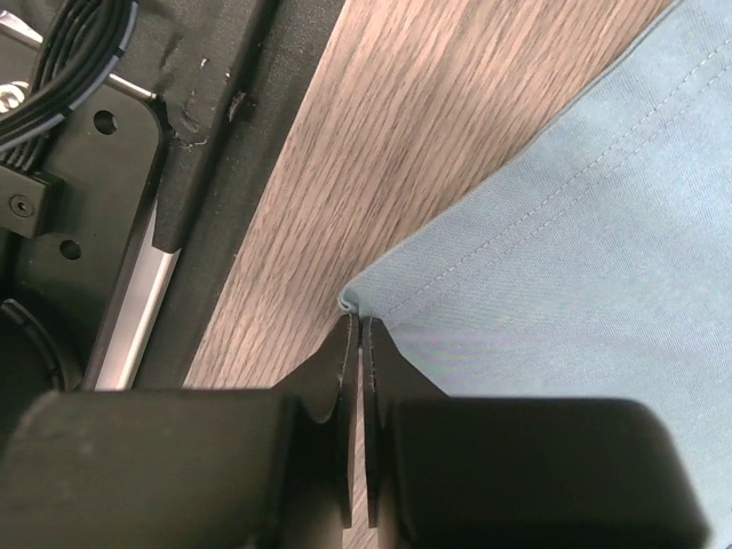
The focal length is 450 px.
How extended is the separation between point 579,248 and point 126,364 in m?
0.158

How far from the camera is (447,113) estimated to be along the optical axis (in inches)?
5.05

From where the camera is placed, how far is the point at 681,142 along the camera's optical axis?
13.1 centimetres

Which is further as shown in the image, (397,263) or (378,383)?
(397,263)

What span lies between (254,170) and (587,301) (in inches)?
4.57

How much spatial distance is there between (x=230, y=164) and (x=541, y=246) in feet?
0.330

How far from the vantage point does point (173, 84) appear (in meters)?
0.122

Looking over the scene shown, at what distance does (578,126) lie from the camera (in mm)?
131

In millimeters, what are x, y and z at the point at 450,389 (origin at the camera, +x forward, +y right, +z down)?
(162, 30, 42)

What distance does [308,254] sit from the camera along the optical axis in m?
0.144

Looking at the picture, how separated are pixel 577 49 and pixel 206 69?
10.2 cm

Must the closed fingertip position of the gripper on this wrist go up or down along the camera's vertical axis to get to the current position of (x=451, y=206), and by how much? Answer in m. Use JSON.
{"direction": "up", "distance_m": 0.039}

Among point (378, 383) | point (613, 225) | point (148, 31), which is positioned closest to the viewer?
point (378, 383)

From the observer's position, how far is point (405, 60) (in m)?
0.123

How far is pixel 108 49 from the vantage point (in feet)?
0.376

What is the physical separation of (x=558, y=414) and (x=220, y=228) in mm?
129

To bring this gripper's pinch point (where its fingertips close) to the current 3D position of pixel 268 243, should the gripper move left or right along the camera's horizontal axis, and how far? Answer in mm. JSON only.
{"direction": "left", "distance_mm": 29}

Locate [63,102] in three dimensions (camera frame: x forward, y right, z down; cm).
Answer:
(12.0, -8.3, -4.7)

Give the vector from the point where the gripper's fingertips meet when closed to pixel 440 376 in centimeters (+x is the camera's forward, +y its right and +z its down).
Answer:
(1.0, 2.9, 1.9)

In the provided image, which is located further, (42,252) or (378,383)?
(42,252)

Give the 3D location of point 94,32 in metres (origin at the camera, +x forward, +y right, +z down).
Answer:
(0.112, -0.069, -0.061)

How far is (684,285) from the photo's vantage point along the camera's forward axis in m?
0.147

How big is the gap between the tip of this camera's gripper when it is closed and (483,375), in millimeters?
48

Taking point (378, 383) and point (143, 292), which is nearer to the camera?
point (378, 383)

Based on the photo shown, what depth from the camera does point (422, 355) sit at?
15.6cm

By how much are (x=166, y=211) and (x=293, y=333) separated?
5.6cm

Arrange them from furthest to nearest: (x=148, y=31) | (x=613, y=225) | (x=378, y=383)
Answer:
(x=613, y=225)
(x=148, y=31)
(x=378, y=383)
